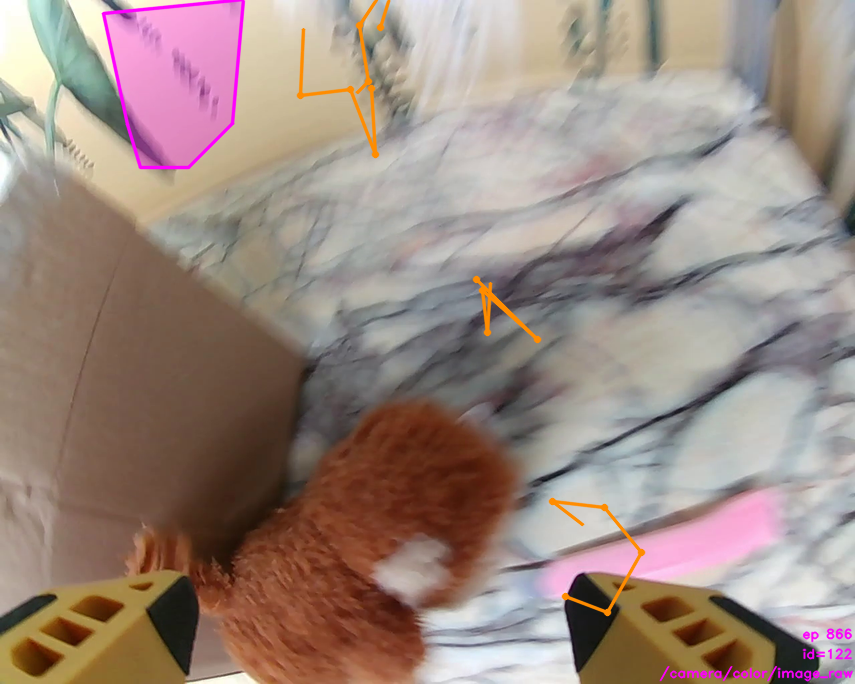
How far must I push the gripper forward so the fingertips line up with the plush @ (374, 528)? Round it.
~0.06 meters
